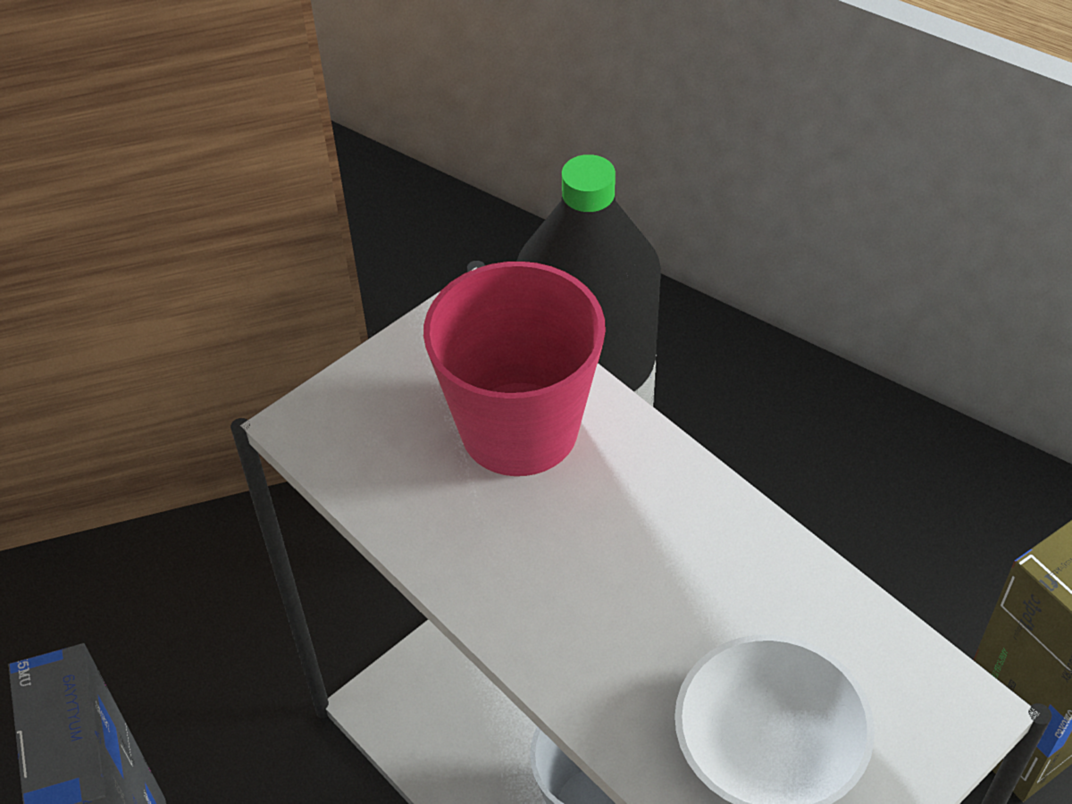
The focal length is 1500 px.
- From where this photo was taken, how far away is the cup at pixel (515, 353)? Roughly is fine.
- 74 cm
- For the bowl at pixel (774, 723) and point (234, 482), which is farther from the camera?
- point (234, 482)
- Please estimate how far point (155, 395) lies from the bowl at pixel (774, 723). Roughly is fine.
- 52 cm
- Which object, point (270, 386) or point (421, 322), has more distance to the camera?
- point (270, 386)
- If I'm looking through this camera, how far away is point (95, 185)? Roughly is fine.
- 85 cm
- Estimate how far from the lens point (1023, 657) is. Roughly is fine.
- 85 cm
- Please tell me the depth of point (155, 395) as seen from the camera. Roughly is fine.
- 99 cm
